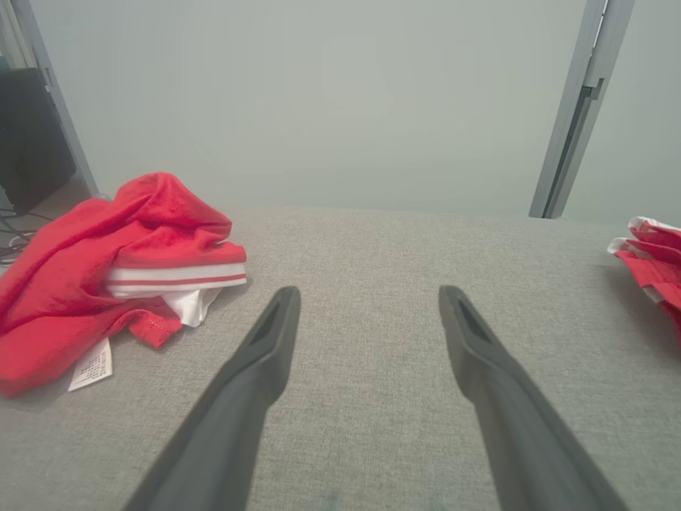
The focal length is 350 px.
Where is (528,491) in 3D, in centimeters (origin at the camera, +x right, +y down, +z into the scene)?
(3.0, 3.8, 5.3)

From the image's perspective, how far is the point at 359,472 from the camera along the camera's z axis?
16.9cm

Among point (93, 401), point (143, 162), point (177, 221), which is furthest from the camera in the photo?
point (143, 162)

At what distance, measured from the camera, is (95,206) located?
1.035 feet

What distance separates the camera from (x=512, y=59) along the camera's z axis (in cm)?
54.0

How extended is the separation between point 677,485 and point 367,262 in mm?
241

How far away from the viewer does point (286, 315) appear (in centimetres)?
9.2

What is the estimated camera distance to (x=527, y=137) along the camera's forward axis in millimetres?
600

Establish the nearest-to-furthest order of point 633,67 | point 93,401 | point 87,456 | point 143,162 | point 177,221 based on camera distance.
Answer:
1. point 87,456
2. point 93,401
3. point 177,221
4. point 633,67
5. point 143,162

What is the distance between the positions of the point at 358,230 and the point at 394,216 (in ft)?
0.199

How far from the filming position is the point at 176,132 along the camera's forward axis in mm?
714

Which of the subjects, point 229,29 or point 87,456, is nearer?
point 87,456

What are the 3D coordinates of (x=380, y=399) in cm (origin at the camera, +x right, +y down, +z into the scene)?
(2.3, 8.1, 19.8)

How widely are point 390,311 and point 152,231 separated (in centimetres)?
18.0

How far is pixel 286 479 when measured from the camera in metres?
0.170

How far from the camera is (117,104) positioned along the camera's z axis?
27.74 inches

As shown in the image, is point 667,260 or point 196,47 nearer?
point 667,260

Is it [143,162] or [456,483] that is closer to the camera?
[456,483]

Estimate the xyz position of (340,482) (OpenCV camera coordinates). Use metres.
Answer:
(0.000, 0.107, 0.166)

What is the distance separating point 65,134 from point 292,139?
19.21 inches

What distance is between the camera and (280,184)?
0.738m

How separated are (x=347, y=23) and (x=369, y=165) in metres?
0.241

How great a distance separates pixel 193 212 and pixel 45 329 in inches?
4.48
